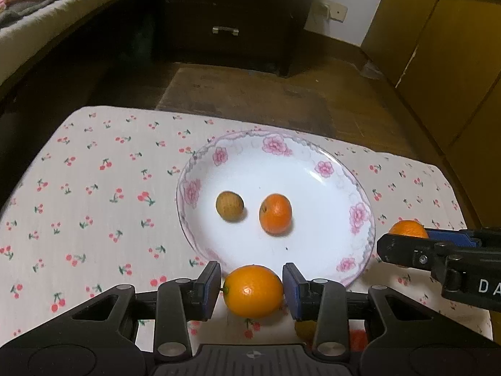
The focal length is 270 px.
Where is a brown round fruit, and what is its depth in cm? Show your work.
Position in the image: (228, 203)
Opposite edges: (226, 220), (233, 192)
Size in the image = √((233 − 226)² + (220 − 192)²) = 29 px
True size ≈ 2.6 cm
Distance from the camera = focal length × true size ÷ size in the image = 270 × 2.6 ÷ 29 = 24.2 cm
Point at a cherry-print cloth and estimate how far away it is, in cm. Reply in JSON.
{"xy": [90, 221], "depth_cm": 22.3}
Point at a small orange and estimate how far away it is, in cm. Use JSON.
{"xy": [253, 288], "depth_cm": 14.1}
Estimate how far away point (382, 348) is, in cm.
5.7
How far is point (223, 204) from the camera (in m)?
0.238
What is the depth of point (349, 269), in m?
0.220
